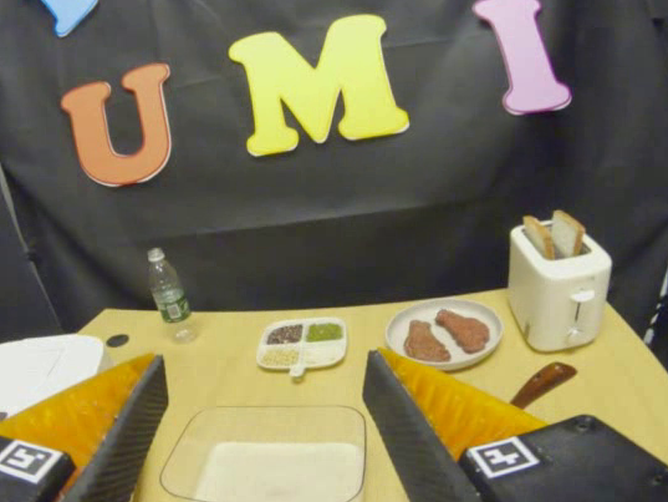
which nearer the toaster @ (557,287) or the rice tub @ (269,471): The rice tub.
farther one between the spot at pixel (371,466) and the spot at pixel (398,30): The spot at pixel (398,30).
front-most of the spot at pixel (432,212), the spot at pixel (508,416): The spot at pixel (508,416).
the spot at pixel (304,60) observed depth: 76.9 cm.
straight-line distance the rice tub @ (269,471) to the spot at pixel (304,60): 84.5 cm.
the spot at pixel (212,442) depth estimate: 45.3 cm.
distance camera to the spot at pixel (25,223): 85.5 cm.
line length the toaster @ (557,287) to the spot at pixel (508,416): 47.8 cm.
